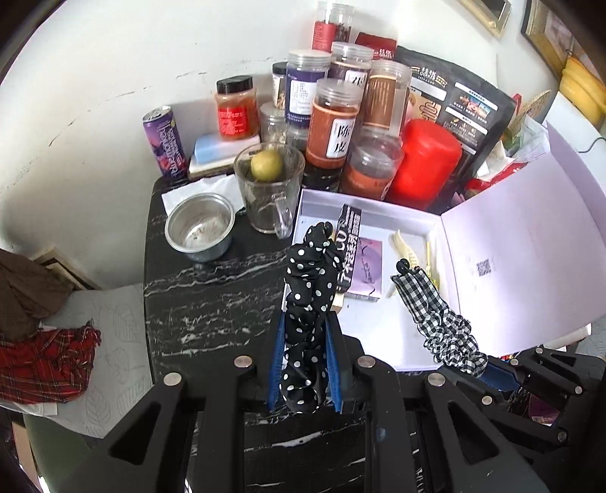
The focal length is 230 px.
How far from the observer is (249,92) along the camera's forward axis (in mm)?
292

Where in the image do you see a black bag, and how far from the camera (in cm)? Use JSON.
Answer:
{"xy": [462, 98], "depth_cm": 25.7}

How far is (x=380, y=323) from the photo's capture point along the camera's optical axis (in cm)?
28.2

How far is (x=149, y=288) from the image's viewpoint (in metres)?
0.282

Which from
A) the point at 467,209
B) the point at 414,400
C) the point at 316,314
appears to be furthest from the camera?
the point at 467,209

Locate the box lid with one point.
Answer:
[530,247]

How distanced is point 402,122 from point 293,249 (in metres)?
0.268

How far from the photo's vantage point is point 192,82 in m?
0.276

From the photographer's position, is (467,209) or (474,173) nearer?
(467,209)

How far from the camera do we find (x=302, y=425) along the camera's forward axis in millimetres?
217

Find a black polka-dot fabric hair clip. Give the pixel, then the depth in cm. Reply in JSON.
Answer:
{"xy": [310, 280], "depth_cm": 11.5}

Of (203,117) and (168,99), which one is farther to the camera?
(203,117)

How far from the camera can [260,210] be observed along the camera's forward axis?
289mm

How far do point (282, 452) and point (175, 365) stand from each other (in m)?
0.167

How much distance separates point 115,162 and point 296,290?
0.481m

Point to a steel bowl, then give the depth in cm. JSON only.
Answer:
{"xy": [199, 228], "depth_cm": 33.3}

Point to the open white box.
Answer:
[303,199]

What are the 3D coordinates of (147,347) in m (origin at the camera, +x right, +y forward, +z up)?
(-0.207, 0.244, -0.122)

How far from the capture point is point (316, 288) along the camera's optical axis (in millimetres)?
115

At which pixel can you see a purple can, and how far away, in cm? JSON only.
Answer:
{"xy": [164, 140], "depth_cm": 30.5}

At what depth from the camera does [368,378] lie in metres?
0.071

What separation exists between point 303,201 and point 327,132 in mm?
107

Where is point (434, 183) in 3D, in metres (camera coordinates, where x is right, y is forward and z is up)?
(0.211, 0.316, 0.117)
